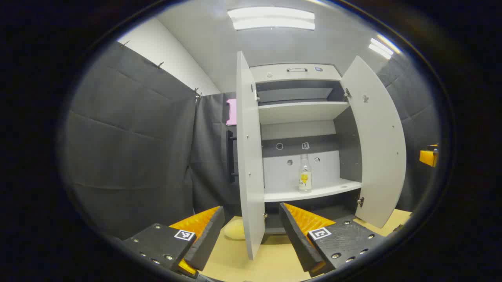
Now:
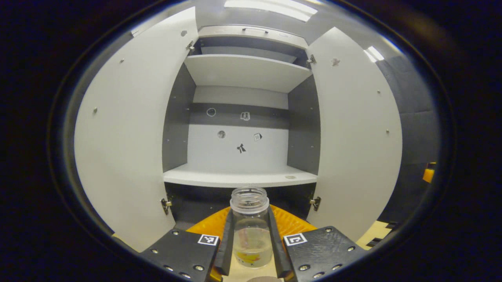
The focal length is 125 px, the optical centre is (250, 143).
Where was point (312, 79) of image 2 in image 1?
[350, 110]
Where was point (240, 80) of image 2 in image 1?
[296, 118]
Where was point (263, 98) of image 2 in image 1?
[315, 128]
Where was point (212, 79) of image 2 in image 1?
[274, 120]
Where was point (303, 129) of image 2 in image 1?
[350, 147]
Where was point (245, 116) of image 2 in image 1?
[305, 146]
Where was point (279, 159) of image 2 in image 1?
[334, 175]
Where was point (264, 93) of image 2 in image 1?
[315, 123]
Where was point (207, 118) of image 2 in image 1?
[277, 152]
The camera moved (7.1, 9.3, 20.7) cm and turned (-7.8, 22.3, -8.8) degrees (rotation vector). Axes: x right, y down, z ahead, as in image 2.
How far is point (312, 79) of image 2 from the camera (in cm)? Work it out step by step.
Same point in image 1: (350, 110)
Lens distortion: too large to triangulate
Estimated depth ≈ 41.1 cm
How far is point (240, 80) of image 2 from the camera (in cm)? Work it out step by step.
Same point in image 1: (296, 118)
Lens distortion: too large to triangulate
Estimated depth ≈ 54.1 cm
